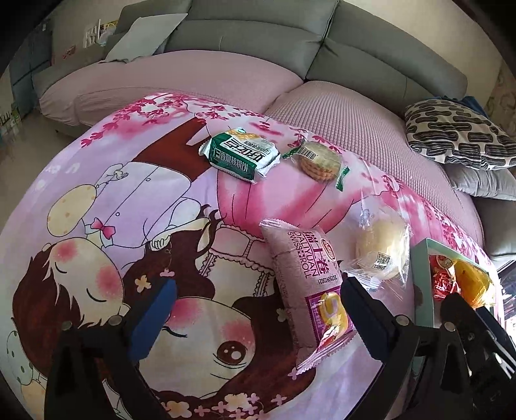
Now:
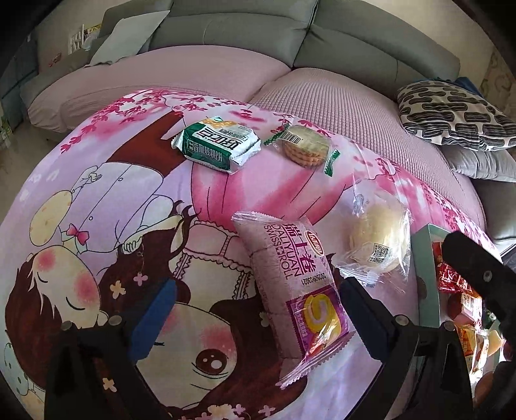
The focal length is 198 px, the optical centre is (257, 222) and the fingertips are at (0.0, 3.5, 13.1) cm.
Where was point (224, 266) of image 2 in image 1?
[246, 267]
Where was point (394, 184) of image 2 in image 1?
[397, 200]
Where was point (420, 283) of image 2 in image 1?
[417, 291]
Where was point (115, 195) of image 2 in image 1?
[143, 194]
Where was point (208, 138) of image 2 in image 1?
[235, 148]
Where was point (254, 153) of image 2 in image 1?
[274, 166]
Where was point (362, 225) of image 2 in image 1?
[368, 237]
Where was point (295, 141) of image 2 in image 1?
[311, 157]
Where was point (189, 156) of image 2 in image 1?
[215, 164]
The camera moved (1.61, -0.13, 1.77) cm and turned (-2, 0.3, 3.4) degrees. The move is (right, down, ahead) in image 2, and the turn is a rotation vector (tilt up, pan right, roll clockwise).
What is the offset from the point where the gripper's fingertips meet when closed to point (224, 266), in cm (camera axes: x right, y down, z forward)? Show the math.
In image 1: (246, 267)
Lens distortion: small
Without the rotation = (246, 267) rotated by (2, -0.3, -3.4) degrees = (248, 260)
Parallax in x = 248 - 224 = 24 px
Pixels from centre = 248 - 257 = -9 px
Depth = (focal length * move right - pixels from centre * move ahead) / parallax = (198 * 1.61 - (-9) * 1.77) / 24 = (318.78 - (-15.93)) / 24 = 334.71 / 24 = 13.9 cm
Right of the camera = (x - centre x) * depth / focal length = (224 - 257) * 13.9 / 198 = -2.3 cm
Down from the camera = (y - centre y) * depth / focal length = (266 - 222) * 13.9 / 198 = 3.1 cm
Offset = (right, down, depth) - fingertips = (-2.3, 3.1, 13.9) - (0.0, 3.5, 13.1) = (-2.3, -0.4, 0.8) cm
Between the fingers? maybe
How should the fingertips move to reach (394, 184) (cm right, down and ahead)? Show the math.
In image 1: (397, 200)
Lens distortion: too large to triangulate
Depth: about 22.0 cm
Right of the camera: about 18.7 cm
Down from the camera: about -5.2 cm
Offset = (right, down, depth) - fingertips = (18.7, -5.2, 22.0) - (0.0, 3.5, 13.1) = (18.7, -8.7, 8.9) cm
Between the fingers? no
